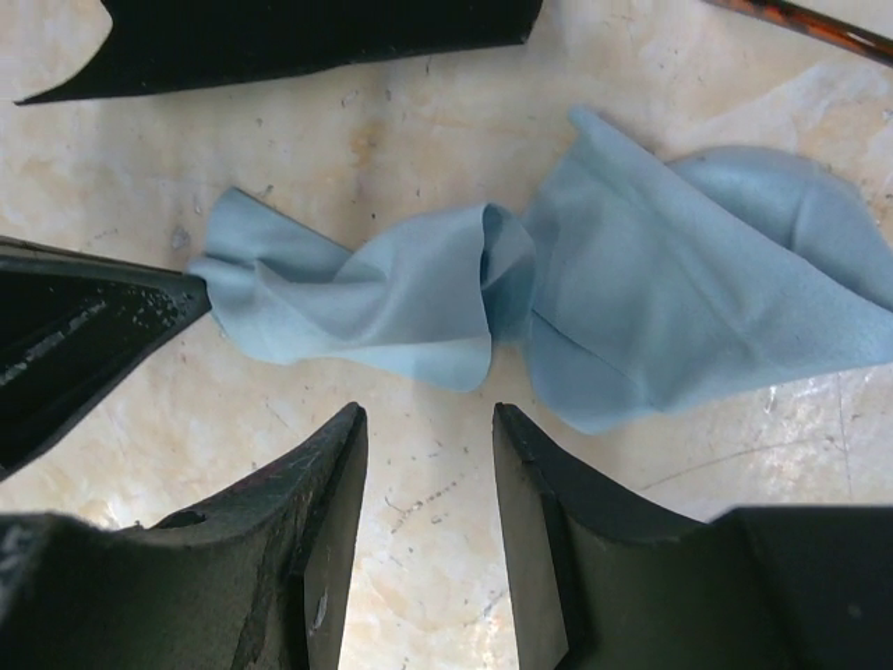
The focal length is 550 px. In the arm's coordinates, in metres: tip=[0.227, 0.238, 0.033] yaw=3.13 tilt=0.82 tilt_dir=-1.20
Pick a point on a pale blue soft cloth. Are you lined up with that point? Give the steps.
Pale blue soft cloth: pixel (652, 285)
Where the gripper would land if lowered vertically: (461, 396)
Offset right in the image ≈ 0.055 m
Offset up in the image ≈ 0.036 m
Image right, in the arm's axes = (cos(yaw), sin(yaw)) = (cos(3.13), sin(3.13)) = (-1.000, 0.012)
Image up, in the arm's axes = (-sin(yaw), cos(yaw)) = (-0.012, -1.000)
Move = offset right × image right + offset up × image up = 0.055 × (-1.000, 0.012) + 0.036 × (-0.012, -1.000) = (-0.055, -0.035) m
New position = tip + move = (0.227, 0.238) + (-0.055, -0.035) = (0.172, 0.203) m
Distance to move = √((-0.055)² + (-0.035)²) = 0.065 m
Lined up (within 0.02 m)? 0.065 ≥ 0.02, so no
